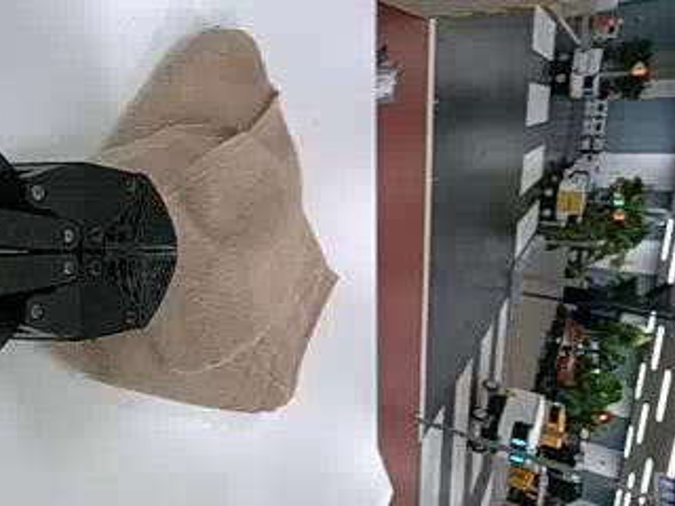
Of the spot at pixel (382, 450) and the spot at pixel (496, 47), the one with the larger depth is the spot at pixel (496, 47).
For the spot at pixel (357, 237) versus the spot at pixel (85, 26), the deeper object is the spot at pixel (357, 237).
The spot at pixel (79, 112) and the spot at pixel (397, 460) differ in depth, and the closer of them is the spot at pixel (79, 112).
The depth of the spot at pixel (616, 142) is 11.74 meters.
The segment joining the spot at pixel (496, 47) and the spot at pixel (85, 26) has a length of 4.66 meters.
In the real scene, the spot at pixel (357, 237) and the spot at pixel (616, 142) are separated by 13.55 meters, point to point.
